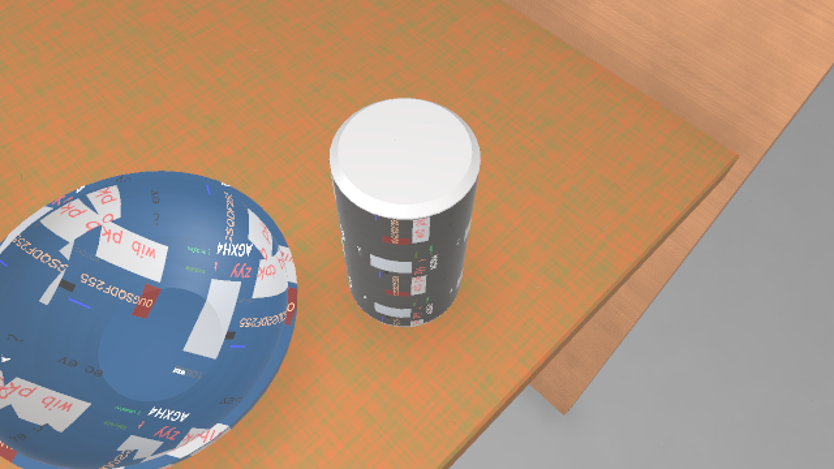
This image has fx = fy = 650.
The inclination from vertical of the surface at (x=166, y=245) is 53°.
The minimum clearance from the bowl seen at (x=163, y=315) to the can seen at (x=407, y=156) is 2.6 centimetres.
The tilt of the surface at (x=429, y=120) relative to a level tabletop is 0°.
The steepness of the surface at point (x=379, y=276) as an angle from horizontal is 90°.
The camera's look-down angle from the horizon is 59°.
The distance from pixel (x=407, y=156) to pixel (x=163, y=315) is 18.2 centimetres.
